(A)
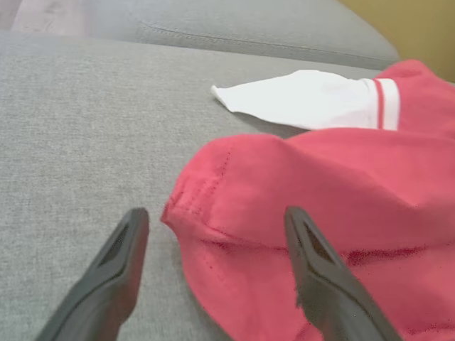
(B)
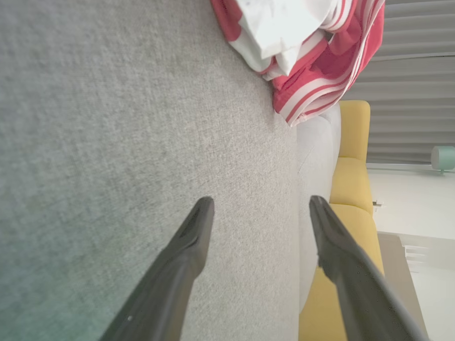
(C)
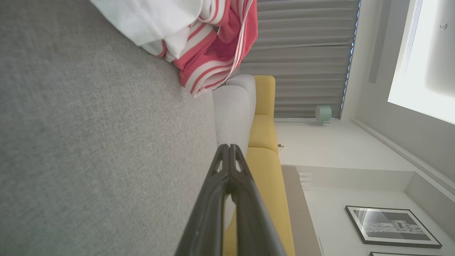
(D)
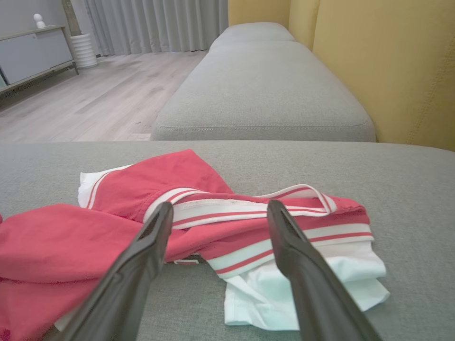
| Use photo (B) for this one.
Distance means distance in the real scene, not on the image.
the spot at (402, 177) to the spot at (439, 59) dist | 59.0 inches. |
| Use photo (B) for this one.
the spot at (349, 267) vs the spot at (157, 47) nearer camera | The spot at (349, 267). |
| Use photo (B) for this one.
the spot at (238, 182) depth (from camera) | 6.8 inches. |
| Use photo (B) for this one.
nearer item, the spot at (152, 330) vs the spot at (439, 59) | The spot at (152, 330). |
